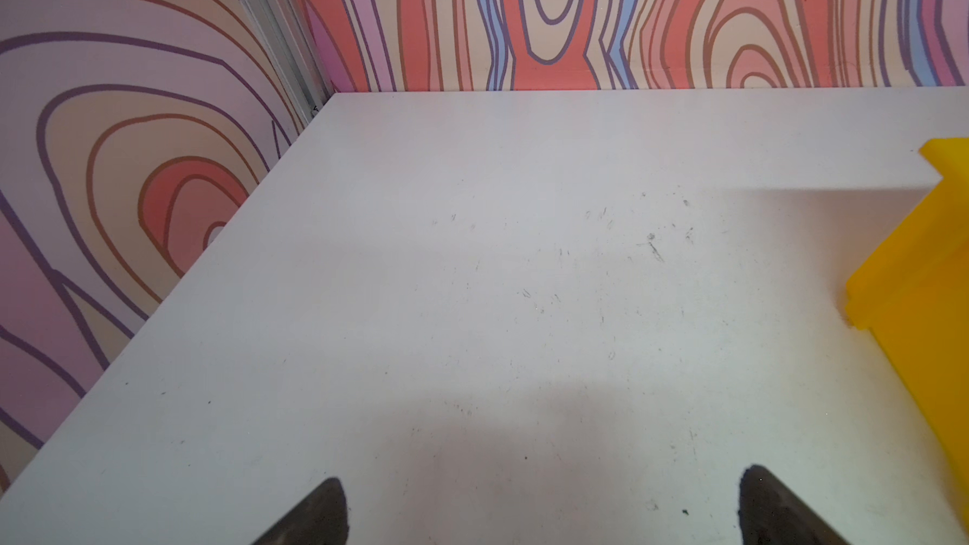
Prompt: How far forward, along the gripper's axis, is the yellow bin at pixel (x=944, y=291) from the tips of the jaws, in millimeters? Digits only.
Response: 69

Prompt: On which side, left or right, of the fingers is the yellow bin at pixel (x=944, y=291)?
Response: right

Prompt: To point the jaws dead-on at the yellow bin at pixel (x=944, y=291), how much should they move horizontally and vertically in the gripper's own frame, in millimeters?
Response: right by 172; up by 22

